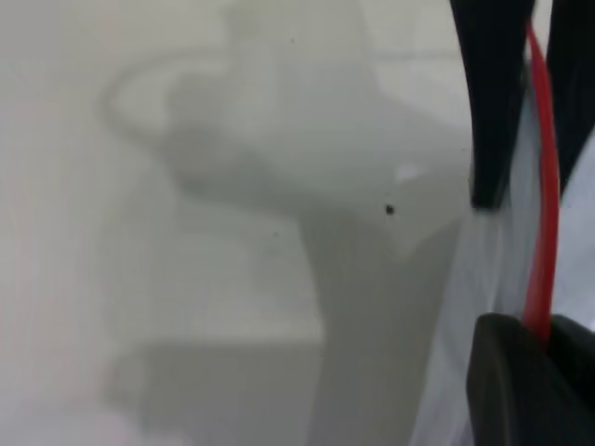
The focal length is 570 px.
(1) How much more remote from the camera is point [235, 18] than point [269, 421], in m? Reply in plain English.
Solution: Taking point [269, 421] as the reference, point [235, 18] is farther away by 0.037 m.
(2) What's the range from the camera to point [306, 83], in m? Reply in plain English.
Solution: The camera is separated from point [306, 83] by 0.279 m.
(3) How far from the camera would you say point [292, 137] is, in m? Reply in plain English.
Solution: In camera coordinates, point [292, 137] has a depth of 0.272 m.
